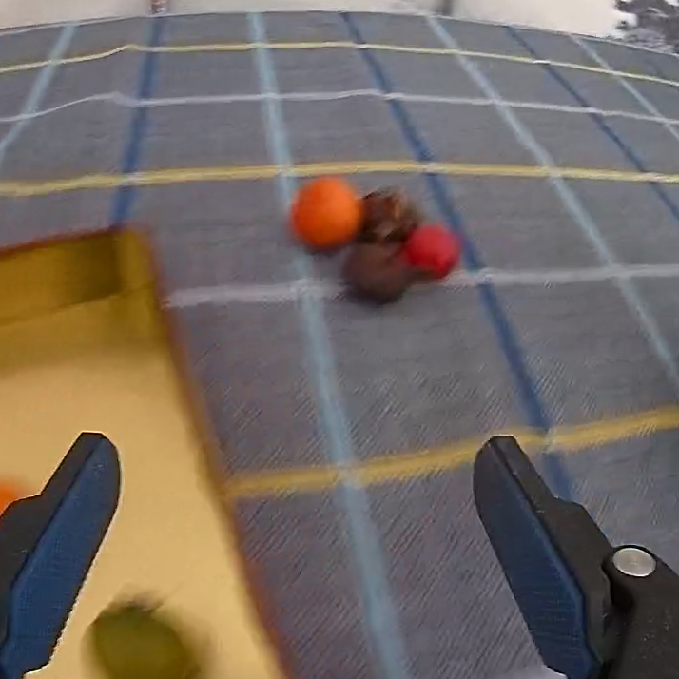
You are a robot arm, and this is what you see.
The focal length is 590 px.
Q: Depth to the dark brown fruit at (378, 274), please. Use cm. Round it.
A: Its depth is about 30 cm.
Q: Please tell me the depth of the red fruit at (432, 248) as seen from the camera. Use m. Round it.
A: Somewhere near 0.31 m.
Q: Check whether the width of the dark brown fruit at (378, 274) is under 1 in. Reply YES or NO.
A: NO
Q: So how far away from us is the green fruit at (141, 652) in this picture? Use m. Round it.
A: Roughly 0.16 m from the viewpoint.
